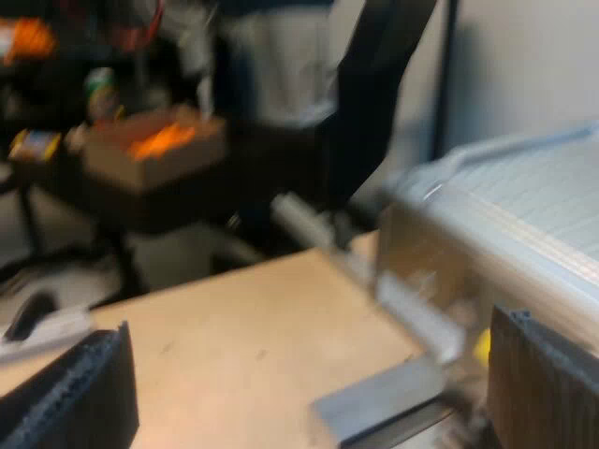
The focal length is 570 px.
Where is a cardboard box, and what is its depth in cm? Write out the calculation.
Position in the image: (109, 159)
Edges: (89, 171), (223, 122)
Apparent span = √((223 − 89)² + (171 − 122)²) = 143 px
Real span ≈ 32.2 cm
Depth = focal length × real span ÷ apparent span = 570 × 32.2 ÷ 143 = 128.3 cm
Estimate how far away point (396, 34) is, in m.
1.238
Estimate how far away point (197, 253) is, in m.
2.156
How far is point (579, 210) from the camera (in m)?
0.321
